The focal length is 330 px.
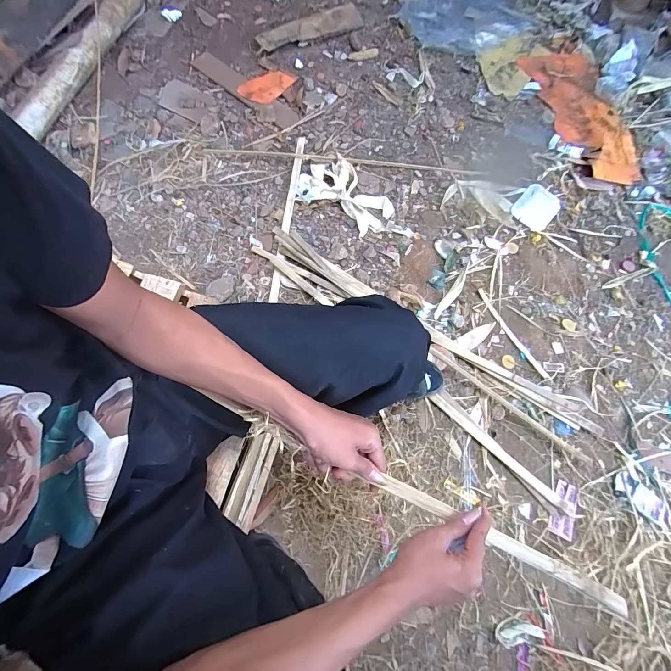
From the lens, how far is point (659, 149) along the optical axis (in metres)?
1.15

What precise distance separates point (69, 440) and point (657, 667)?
1132 millimetres

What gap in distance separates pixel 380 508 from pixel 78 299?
2.333 ft

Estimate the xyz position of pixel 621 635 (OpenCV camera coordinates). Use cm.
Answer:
(60.0, 63.0, 69.9)

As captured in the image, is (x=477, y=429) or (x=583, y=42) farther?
(x=583, y=42)

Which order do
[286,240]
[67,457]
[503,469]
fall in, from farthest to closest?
[286,240]
[503,469]
[67,457]

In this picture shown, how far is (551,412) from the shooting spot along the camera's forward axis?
0.85 meters

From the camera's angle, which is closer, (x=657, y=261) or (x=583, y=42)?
(x=657, y=261)

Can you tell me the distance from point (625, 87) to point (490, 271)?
943 mm

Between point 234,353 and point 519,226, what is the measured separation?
3.401ft

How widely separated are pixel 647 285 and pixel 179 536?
4.350 feet

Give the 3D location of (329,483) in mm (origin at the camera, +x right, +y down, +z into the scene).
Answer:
(-14, 336, 757)

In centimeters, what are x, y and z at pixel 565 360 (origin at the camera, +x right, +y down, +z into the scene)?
(63.2, 6.7, 91.3)

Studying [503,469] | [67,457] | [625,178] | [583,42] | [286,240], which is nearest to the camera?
[67,457]

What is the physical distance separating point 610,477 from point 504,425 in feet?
0.89

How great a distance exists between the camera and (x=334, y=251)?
99.5 cm

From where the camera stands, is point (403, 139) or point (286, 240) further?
point (403, 139)

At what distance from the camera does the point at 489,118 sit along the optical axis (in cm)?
122.2

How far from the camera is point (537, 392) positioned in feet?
2.81

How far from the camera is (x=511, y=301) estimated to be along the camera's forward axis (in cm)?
97.6

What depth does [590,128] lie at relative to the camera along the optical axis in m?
1.17

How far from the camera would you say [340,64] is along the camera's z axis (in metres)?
1.30

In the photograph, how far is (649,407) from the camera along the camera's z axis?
2.900 ft
